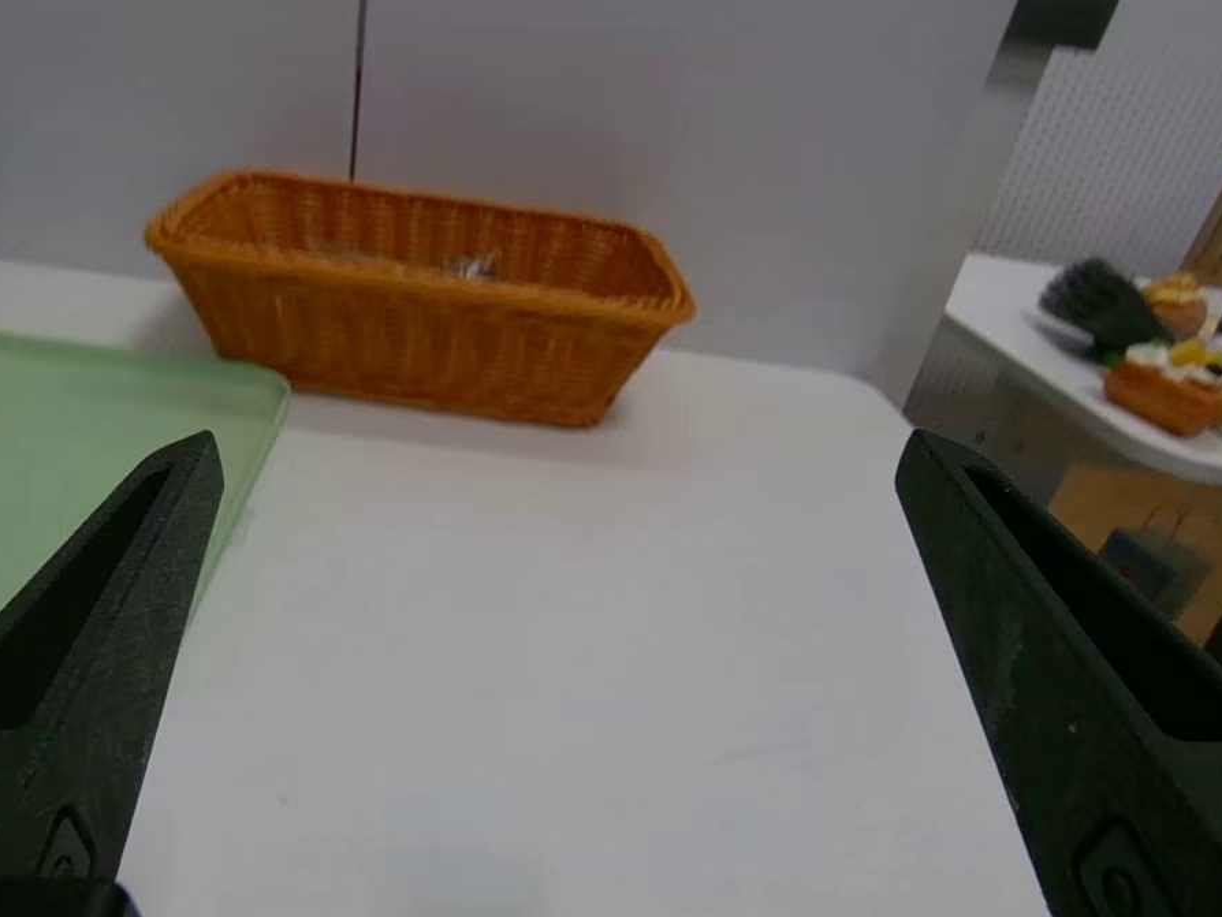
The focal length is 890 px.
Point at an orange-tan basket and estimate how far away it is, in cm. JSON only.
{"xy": [312, 261], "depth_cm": 44.2}
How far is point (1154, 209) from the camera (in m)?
1.315
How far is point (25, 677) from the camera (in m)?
0.081
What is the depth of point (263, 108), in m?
0.586
